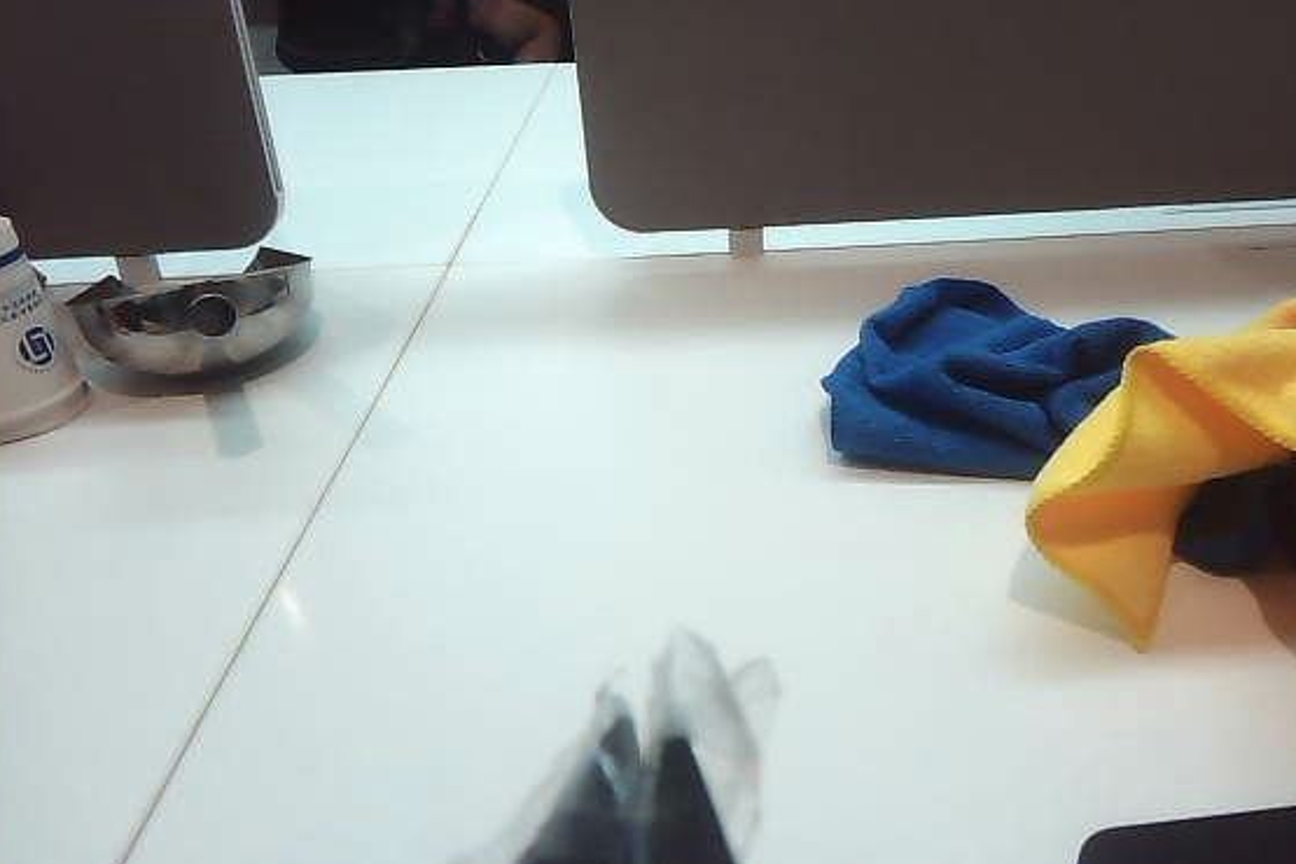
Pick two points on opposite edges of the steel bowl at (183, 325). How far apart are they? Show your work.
True span ≈ 4.9 cm
Opposite edges: (188, 281), (206, 375)
Span in pixels = √((206 − 188)² + (375 − 281)²) = 96 px
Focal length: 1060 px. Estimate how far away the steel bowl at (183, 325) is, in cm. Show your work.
Distance = focal length × true span / span in pixels = 1060 × 4.9 / 96 = 54.1 cm
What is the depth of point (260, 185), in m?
0.666
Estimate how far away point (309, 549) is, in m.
0.427
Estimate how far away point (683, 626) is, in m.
0.377
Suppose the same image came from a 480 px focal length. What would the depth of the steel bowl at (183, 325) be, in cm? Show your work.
Distance = focal length × true span / span in pixels = 480 × 4.9 / 96 = 24.5 cm
